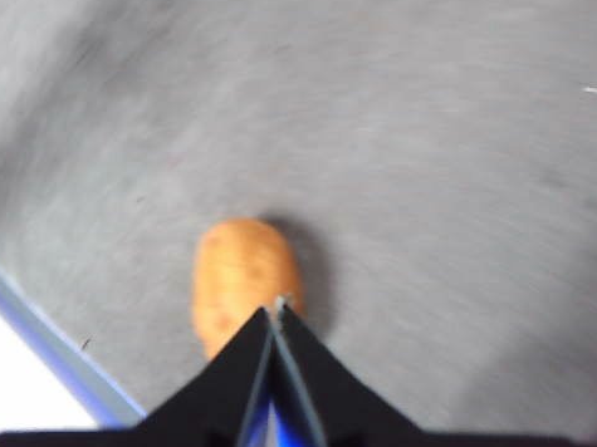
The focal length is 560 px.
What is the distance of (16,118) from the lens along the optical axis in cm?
45.0

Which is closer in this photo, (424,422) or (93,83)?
(424,422)

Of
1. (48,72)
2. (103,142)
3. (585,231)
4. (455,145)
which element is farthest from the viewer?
(48,72)

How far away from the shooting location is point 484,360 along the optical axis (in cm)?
30.6

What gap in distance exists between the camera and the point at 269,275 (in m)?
0.31

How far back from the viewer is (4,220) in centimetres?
43.4

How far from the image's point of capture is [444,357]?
313 mm

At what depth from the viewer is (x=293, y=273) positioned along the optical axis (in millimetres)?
322

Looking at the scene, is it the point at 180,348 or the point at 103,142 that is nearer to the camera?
the point at 180,348

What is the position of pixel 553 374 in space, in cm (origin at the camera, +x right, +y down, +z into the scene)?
(12.9, 7.7, 29.5)

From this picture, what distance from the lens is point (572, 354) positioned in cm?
29.4

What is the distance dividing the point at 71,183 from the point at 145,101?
84 mm

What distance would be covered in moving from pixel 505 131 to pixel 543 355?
123mm

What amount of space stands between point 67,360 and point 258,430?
33.3 centimetres

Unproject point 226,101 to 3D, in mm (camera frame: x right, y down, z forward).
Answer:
(-50, -85, 389)

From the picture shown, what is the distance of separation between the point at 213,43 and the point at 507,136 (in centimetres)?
21.1

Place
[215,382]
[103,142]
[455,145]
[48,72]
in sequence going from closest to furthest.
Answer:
[215,382]
[455,145]
[103,142]
[48,72]

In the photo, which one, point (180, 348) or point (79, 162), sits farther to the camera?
point (79, 162)

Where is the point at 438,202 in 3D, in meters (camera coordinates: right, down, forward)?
(0.080, -0.012, 0.329)

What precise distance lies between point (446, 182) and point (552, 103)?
0.07 metres

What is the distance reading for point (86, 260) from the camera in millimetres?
401

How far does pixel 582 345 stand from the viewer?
293mm

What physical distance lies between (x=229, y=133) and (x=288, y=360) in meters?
0.30
